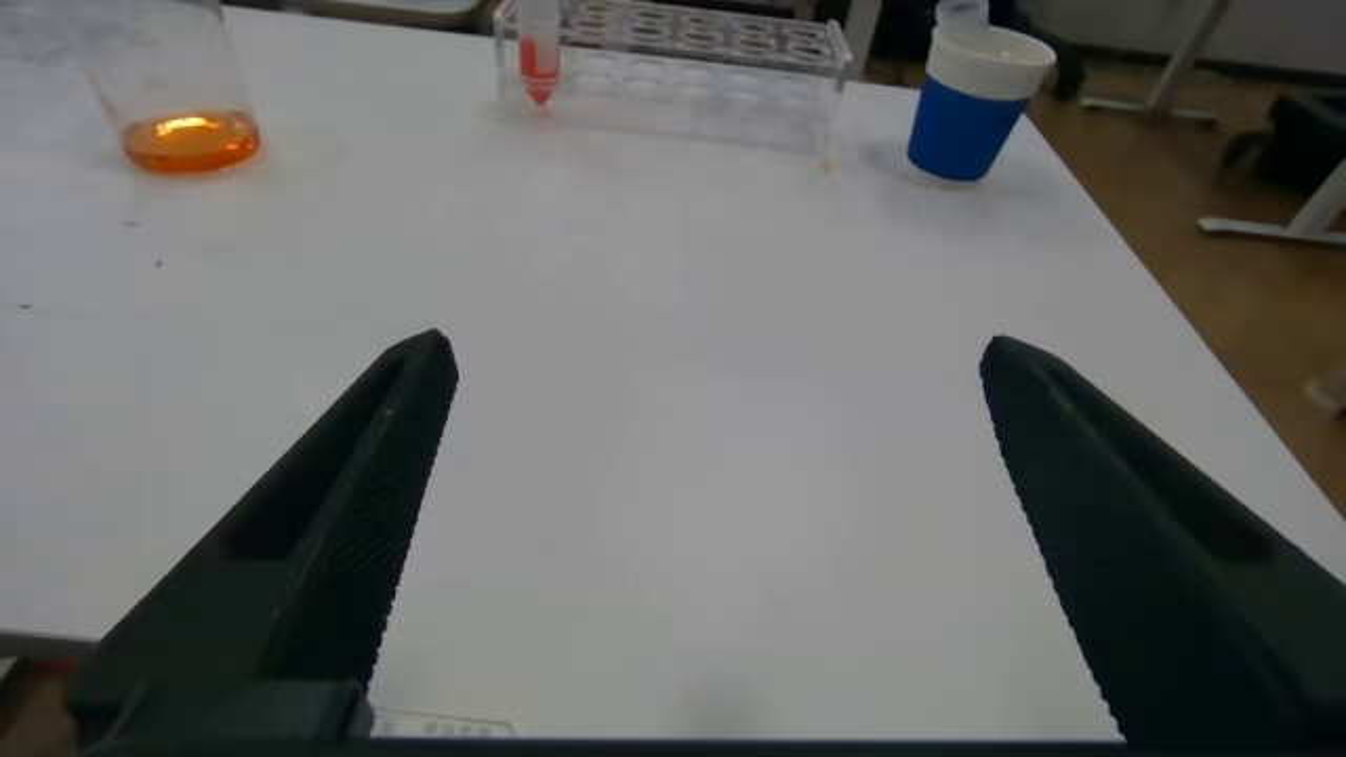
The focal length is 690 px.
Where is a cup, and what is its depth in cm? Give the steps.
Pixel: (989, 66)
Edge pixels: (922, 92), (1019, 113)
Size in pixels = √((1019 − 922)² + (113 − 92)²) = 99 px
Actual size ≈ 6.3 cm
Distance = focal length × actual size / size in pixels = 690 × 6.3 / 99 = 43.9 cm
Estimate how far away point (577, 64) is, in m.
0.50
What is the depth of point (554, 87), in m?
0.49
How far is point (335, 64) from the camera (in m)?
0.55
